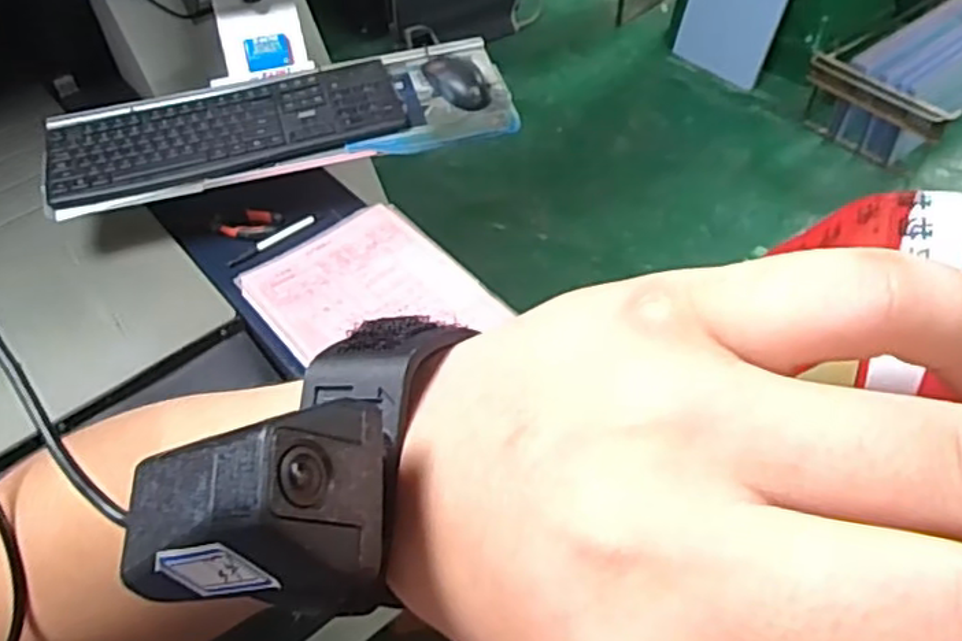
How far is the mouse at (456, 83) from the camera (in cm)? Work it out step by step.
Opposite edges: (428, 83), (489, 83)
Real size ≈ 8.1 cm
Size in the image = 489 - 428 = 61 px
Focal length ≈ 790 px
Distance from the camera = focal length · real size / size in the image = 790 · 8.1 / 61 = 104.9 cm
